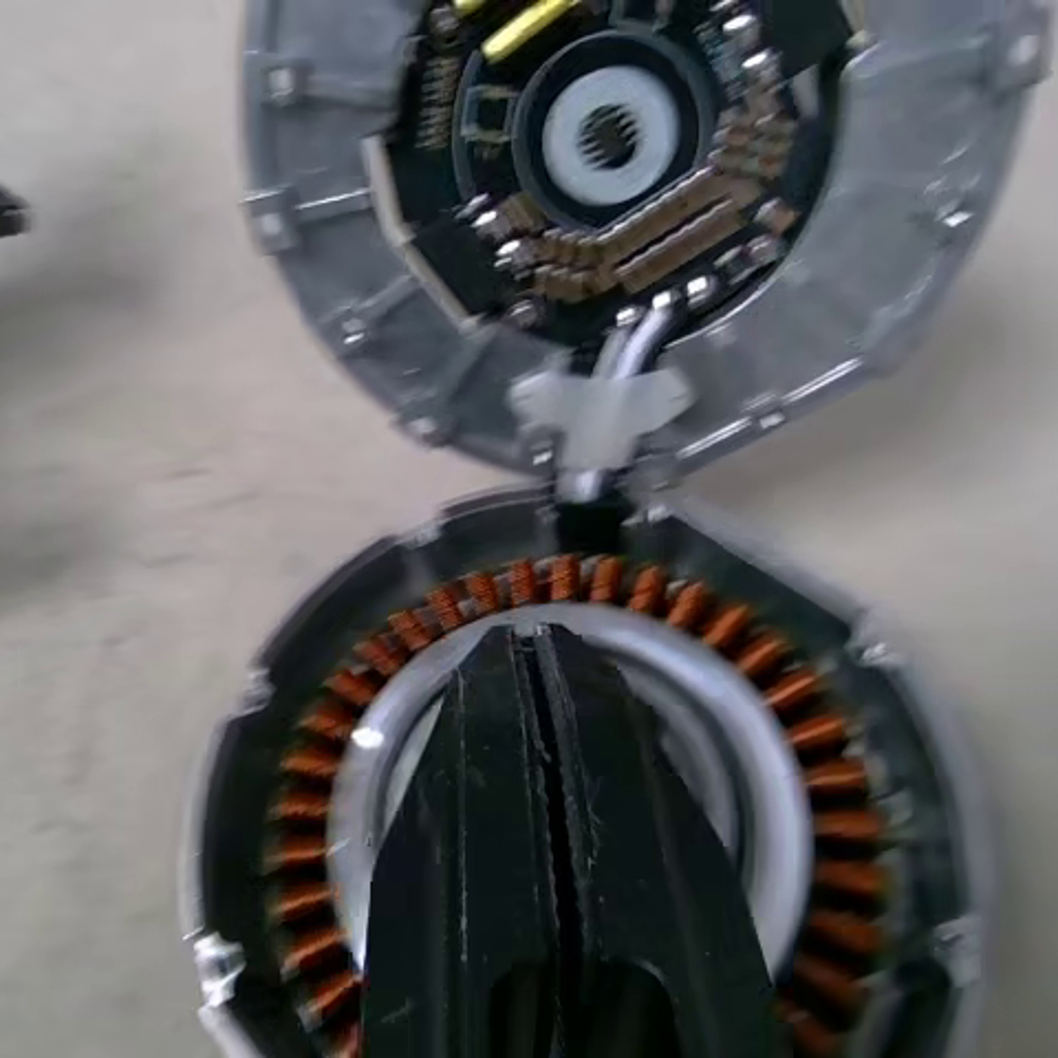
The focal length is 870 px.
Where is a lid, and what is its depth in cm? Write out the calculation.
Pixel: (497, 186)
Opposite edges: (258, 238), (973, 238)
Size in pixels = 973 - 258 = 715 px
Real size ≈ 8.6 cm
Distance = focal length * real size / size in pixels = 870 * 8.6 / 715 = 10.5 cm
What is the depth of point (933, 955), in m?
0.094
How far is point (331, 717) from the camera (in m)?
0.116
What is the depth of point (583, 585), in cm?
12.0
